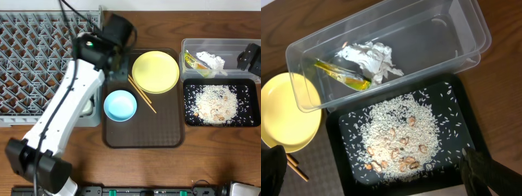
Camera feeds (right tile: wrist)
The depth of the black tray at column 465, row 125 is 328 mm.
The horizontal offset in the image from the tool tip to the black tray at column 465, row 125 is 176 mm to the right.
